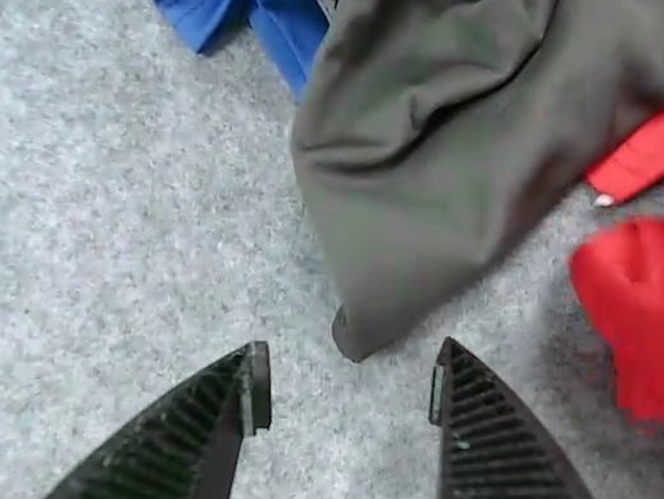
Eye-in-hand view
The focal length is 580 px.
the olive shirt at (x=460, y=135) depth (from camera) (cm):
17.5
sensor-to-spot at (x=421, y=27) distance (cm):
17.3
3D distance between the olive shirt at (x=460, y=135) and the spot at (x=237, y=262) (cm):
7.9
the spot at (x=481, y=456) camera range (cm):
9.3
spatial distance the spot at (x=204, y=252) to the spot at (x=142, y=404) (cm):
5.4
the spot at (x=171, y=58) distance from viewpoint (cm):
18.7
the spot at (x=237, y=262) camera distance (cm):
18.8
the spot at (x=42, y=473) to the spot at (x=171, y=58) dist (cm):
14.3
